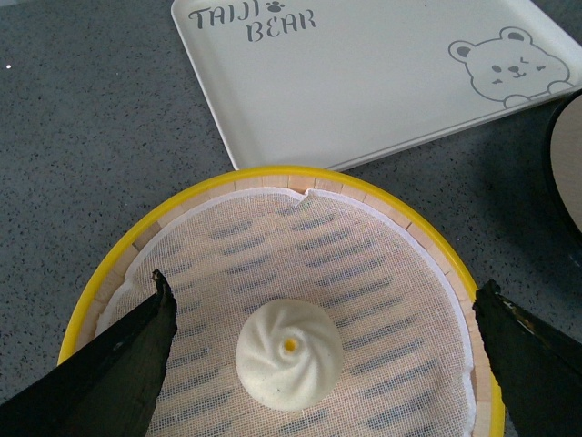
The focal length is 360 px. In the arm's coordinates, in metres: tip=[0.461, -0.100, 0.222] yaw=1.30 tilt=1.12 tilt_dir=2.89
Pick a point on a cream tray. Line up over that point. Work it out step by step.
Cream tray: pixel (364, 74)
Where the gripper would land: (308, 371)
Gap right in the image ≈ 0.060 m
Gap up in the image ≈ 0.283 m
Image right, in the arm's axes = (cos(yaw), sin(yaw)) = (cos(1.30), sin(1.30)) = (0.267, 0.964)
Image up, in the arm's axes = (-sin(yaw), cos(yaw)) = (-0.964, 0.267)
Move = gap right × image right + gap up × image up = 0.060 × (0.267, 0.964) + 0.283 × (-0.964, 0.267) = (-0.257, 0.133) m
New position = tip + move = (0.461, -0.100) + (-0.257, 0.133) = (0.204, 0.033) m
Distance to move = √((-0.257)² + 0.133²) = 0.289 m
Lined up before moving (within 0.02 m)? 0.289 ≥ 0.02, so no
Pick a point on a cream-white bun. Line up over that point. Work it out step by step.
Cream-white bun: pixel (289, 353)
Where the gripper would land: (308, 371)
Gap right in the image ≈ -0.009 m
Gap up in the image ≈ 0.008 m
Image right, in the arm's axes = (cos(yaw), sin(yaw)) = (cos(1.30), sin(1.30)) = (0.267, 0.964)
Image up, in the arm's axes = (-sin(yaw), cos(yaw)) = (-0.964, 0.267)
Move = gap right × image right + gap up × image up = -0.009 × (0.267, 0.964) + 0.008 × (-0.964, 0.267) = (-0.010, -0.007) m
New position = tip + move = (0.461, -0.100) + (-0.010, -0.007) = (0.451, -0.107) m
Distance to move = √((-0.010)² + (-0.007)²) = 0.012 m
Lined up before moving (within 0.02 m)? 0.012 < 0.02, so yes
